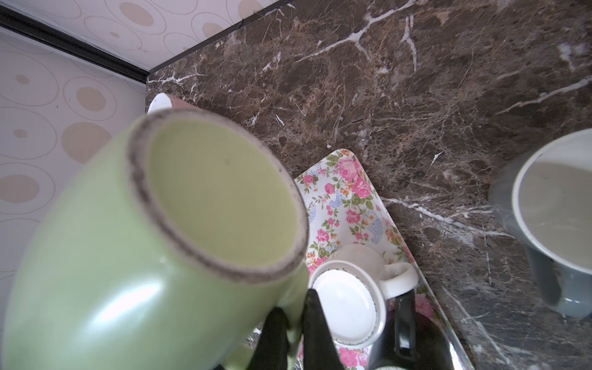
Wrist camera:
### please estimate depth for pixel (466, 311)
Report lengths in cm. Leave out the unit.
22.6

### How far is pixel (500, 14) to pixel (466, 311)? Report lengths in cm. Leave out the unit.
30.3

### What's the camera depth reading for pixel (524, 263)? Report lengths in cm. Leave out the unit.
20.5

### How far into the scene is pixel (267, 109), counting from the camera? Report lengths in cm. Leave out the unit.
37.4

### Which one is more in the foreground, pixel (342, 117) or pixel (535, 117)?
pixel (535, 117)

